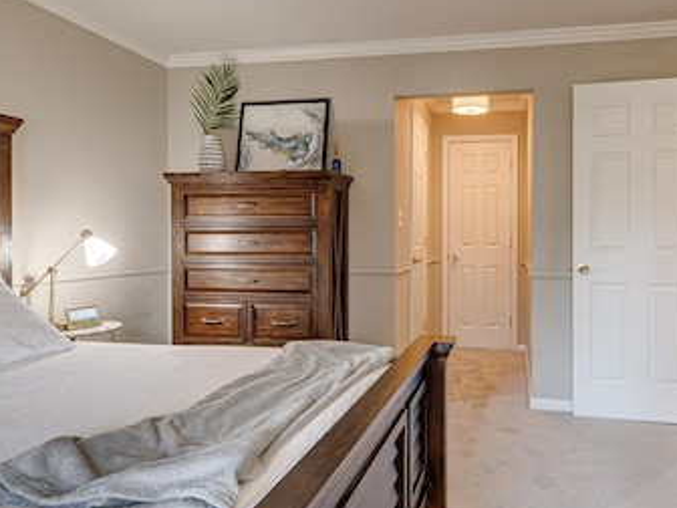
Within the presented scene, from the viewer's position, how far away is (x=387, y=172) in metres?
3.89

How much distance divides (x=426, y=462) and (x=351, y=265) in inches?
76.7

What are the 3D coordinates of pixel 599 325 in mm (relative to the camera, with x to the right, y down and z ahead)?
(1746, 476, 3352)

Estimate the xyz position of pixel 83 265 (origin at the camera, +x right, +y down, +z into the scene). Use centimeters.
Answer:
(-155, 6, 350)

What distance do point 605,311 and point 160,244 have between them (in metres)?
3.29

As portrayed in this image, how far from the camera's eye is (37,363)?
6.94 feet

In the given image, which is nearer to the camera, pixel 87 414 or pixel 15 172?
pixel 87 414

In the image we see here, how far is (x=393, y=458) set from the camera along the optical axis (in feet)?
5.65

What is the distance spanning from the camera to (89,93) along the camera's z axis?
3555 mm

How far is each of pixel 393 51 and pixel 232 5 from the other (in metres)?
1.17

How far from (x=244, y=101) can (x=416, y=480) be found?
121 inches

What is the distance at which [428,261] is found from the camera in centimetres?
543

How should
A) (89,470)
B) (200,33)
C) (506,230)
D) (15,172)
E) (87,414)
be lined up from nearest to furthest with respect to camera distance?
(89,470) → (87,414) → (15,172) → (200,33) → (506,230)

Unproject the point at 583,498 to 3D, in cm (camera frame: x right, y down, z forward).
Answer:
(112, 111, 232)

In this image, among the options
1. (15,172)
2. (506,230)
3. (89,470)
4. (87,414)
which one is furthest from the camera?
(506,230)

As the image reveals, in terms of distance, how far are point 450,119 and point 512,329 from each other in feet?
7.70

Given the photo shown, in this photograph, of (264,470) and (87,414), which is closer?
(264,470)

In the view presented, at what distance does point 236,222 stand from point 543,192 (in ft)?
6.96

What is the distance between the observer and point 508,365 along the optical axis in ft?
15.8

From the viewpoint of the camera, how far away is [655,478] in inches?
97.0

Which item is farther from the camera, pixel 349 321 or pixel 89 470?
pixel 349 321

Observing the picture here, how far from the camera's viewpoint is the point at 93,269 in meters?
3.59

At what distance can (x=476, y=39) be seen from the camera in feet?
11.8
